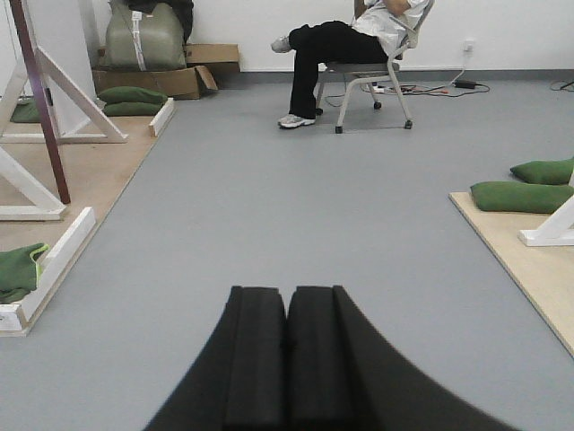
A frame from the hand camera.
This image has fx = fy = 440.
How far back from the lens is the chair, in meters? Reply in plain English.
In this image, the depth of the chair is roughly 2.79 m.
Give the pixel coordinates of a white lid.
I don't see the white lid anywhere in the frame.
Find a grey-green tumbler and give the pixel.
I'd need a view that shows the grey-green tumbler, and this one doesn't.
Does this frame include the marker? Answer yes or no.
No
